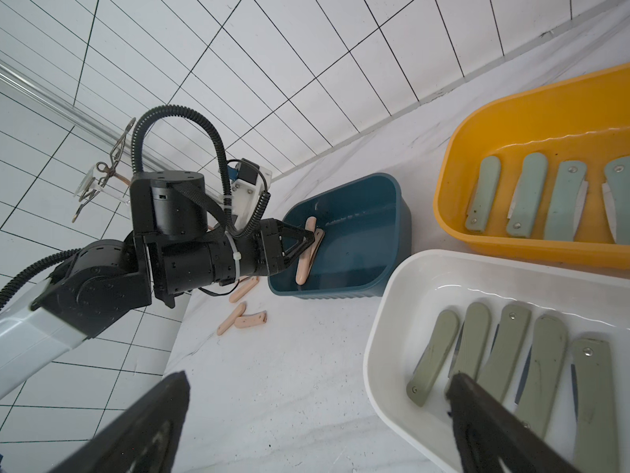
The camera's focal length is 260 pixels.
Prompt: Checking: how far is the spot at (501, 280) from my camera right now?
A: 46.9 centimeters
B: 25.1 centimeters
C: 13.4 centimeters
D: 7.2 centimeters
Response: B

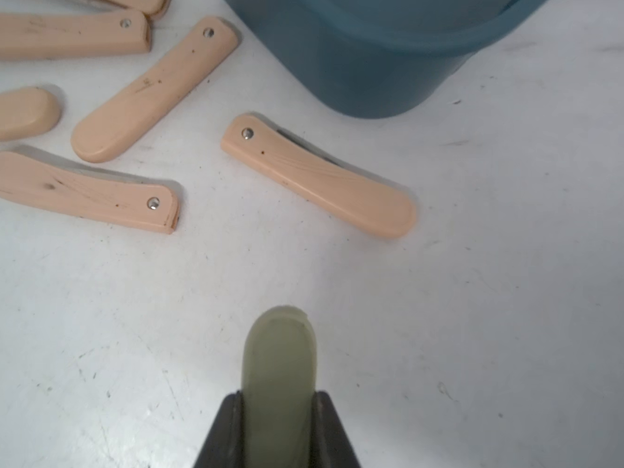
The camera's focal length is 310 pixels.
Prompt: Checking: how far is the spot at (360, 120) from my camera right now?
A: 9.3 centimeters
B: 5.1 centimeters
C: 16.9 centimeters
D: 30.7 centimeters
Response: C

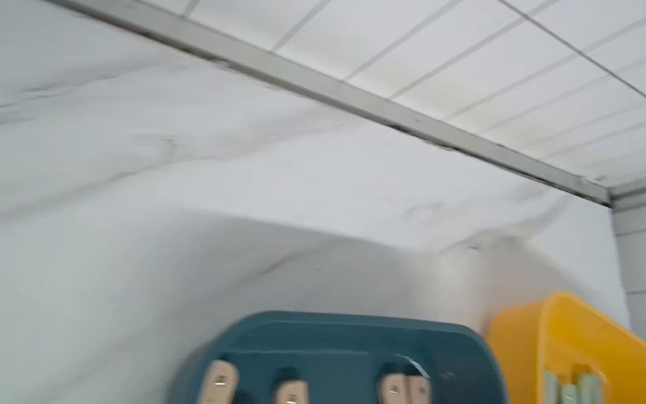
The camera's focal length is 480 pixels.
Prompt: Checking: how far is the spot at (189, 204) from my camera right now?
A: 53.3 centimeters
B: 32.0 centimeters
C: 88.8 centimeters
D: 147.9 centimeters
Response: B

